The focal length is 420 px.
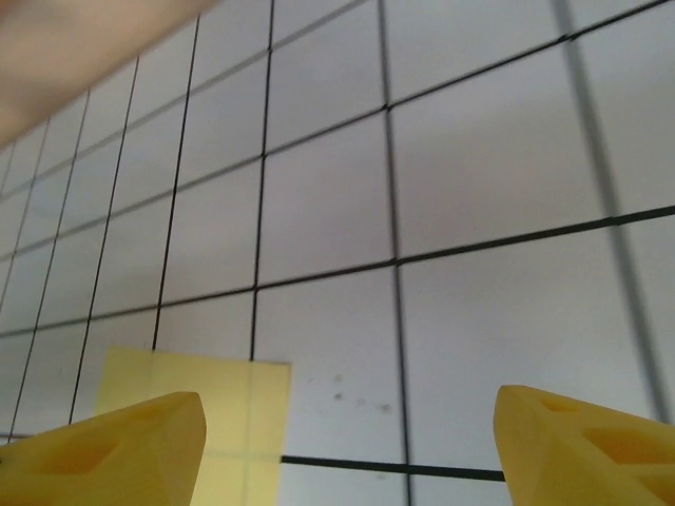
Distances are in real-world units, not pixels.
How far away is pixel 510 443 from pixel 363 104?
0.227m

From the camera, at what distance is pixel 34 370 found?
399mm

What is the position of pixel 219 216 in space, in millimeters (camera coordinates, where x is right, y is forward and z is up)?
(-88, 312, 31)

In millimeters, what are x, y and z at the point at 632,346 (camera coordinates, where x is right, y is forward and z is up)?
(113, 158, -34)

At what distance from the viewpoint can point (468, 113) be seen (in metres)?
0.224

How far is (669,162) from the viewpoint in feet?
0.553

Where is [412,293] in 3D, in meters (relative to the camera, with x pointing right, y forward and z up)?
(0.039, 0.212, -0.018)

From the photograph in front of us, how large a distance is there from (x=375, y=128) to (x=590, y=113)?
4.49 inches

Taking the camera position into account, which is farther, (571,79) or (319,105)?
(319,105)

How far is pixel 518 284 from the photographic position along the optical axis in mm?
187

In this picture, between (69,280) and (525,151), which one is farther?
(69,280)

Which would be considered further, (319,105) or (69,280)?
(69,280)

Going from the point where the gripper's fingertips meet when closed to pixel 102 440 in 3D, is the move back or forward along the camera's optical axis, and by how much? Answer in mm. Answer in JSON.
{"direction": "back", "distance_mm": 22}

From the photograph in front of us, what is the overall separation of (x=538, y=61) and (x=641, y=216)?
0.096 m

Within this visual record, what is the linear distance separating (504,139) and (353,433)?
166mm

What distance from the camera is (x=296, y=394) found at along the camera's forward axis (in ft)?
0.764

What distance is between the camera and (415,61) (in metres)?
0.253

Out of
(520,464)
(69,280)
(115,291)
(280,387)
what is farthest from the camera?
(69,280)

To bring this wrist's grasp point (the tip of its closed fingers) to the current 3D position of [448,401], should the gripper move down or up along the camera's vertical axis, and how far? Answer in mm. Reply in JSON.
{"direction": "down", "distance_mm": 31}

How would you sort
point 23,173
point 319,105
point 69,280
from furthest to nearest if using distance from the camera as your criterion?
point 23,173 > point 69,280 > point 319,105

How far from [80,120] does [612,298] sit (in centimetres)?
57.6

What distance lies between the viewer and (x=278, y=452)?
229 millimetres

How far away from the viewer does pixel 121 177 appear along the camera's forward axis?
41.2 cm

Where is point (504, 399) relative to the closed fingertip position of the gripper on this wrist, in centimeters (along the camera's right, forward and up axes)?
(3.4, -0.5, 0.4)

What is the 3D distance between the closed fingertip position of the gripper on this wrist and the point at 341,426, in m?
0.131

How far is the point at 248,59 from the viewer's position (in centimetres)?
35.0

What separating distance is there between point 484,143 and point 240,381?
0.196 metres
